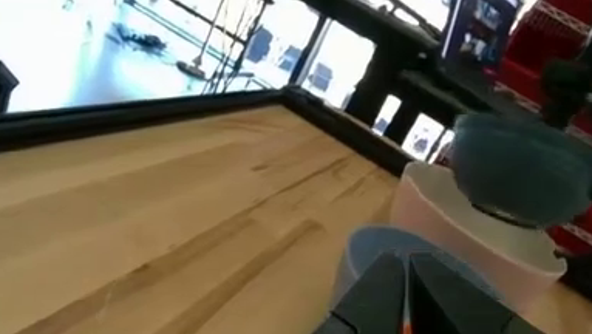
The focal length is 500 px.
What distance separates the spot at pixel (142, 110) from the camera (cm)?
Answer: about 54.9 cm
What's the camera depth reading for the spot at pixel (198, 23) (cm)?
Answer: about 337.8 cm
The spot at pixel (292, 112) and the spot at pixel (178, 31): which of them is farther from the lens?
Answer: the spot at pixel (178, 31)
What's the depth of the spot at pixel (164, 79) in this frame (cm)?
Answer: about 286.1 cm
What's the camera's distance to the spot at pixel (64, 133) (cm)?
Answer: about 45.8 cm
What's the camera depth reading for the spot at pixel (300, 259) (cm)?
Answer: about 44.9 cm
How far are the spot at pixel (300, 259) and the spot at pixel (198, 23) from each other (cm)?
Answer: about 316.1 cm
